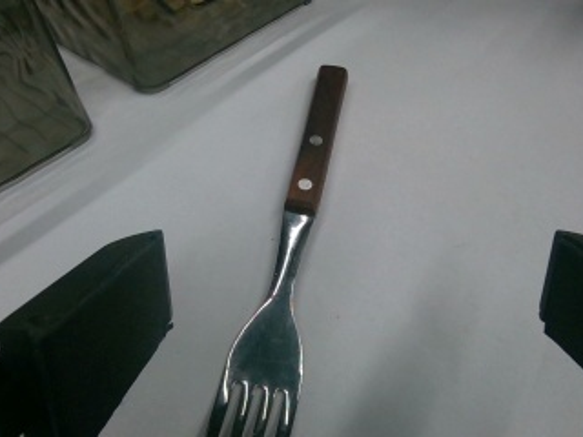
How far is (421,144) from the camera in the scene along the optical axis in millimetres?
191

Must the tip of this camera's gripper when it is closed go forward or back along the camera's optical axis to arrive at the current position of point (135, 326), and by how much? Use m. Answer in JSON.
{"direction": "back", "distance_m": 0.036}

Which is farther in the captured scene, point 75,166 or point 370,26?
point 370,26

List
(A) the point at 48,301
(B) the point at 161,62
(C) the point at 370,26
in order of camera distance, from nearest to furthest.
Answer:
(A) the point at 48,301 → (B) the point at 161,62 → (C) the point at 370,26

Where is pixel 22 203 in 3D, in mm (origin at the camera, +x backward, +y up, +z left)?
(-164, 6, 106)

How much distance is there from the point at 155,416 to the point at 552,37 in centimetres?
32.2

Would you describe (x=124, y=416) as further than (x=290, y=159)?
No

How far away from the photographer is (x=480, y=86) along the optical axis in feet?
0.731

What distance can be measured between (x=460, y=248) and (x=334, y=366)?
2.79 inches

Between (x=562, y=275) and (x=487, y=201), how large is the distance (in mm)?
102

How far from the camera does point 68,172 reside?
6.86 inches

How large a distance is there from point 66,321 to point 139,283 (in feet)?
0.060

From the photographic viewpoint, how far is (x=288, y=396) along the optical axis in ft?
0.393

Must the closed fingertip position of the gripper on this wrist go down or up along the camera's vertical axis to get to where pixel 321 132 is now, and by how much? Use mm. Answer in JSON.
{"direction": "up", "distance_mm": 47}

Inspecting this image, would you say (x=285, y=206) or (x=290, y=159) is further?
(x=290, y=159)

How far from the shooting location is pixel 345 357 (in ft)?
0.421

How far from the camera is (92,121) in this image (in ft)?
0.636

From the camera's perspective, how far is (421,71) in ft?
0.754

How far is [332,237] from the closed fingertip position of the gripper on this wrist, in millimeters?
44

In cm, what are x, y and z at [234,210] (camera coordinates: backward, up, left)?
(-16.4, 0.3, 2.3)

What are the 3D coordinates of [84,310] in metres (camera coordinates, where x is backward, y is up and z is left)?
(-0.063, -0.014, 0.032)

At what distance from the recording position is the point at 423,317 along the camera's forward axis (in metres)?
0.137

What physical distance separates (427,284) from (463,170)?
67mm

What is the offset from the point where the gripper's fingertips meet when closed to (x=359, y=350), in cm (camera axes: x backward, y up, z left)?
(-1.7, -3.6, -0.5)

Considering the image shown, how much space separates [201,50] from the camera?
215 mm

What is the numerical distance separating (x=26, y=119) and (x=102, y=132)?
3.3 centimetres

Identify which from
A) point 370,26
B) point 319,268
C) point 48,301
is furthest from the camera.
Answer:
point 370,26
